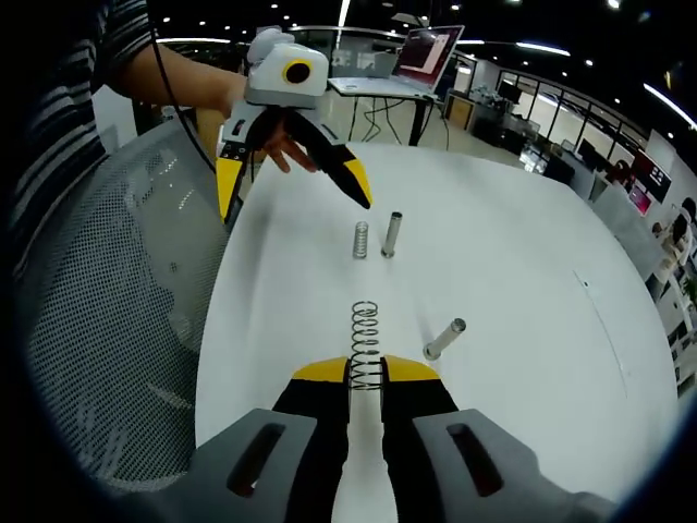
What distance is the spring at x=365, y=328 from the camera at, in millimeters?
204 mm
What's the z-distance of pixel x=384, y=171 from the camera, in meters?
0.435 m
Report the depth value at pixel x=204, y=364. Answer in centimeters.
15.8 cm
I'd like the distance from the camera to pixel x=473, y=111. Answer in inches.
143.1 in
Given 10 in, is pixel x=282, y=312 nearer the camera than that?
yes
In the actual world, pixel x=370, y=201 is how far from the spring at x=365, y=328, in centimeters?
11.5 cm
